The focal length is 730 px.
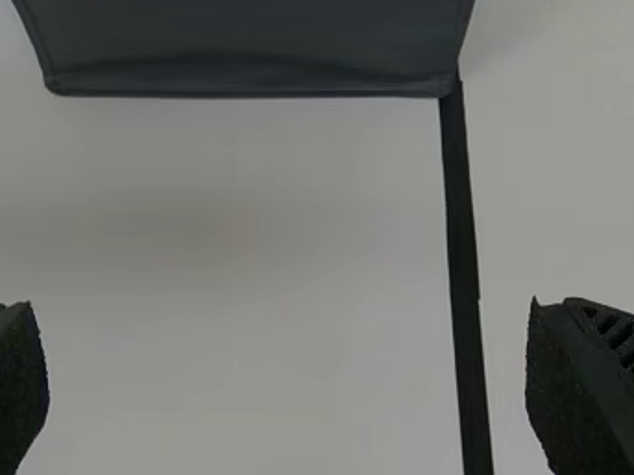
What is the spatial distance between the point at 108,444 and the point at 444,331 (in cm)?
21.4

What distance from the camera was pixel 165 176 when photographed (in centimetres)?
50.5

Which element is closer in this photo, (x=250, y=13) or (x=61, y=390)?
(x=61, y=390)

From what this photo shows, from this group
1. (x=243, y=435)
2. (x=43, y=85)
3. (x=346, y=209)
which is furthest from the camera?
(x=43, y=85)

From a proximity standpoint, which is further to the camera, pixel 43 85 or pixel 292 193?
pixel 43 85

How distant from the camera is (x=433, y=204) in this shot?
0.499 metres

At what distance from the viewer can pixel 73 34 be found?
1.606ft

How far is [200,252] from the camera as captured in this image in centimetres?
47.9

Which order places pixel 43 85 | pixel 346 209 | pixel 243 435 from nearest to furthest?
pixel 243 435
pixel 346 209
pixel 43 85

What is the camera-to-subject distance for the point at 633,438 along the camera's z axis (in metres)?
0.080

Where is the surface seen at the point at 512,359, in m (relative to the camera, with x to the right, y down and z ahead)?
(0.123, 0.076, 0.448)

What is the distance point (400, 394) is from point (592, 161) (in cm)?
22.6

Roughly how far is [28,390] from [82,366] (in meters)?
0.350

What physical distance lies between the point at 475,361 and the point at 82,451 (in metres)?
0.241

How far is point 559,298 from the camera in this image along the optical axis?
0.463 meters

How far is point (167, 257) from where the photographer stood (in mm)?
476

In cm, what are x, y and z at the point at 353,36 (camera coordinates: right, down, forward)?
(2.5, -13.3, 48.8)

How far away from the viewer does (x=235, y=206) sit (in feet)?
1.627

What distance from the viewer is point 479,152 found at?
52.1cm

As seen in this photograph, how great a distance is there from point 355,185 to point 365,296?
0.274 feet

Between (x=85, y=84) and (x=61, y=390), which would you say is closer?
(x=61, y=390)

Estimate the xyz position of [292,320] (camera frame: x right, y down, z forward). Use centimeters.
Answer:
(-1.5, 5.3, 45.7)

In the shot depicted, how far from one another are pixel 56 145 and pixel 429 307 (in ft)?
0.925
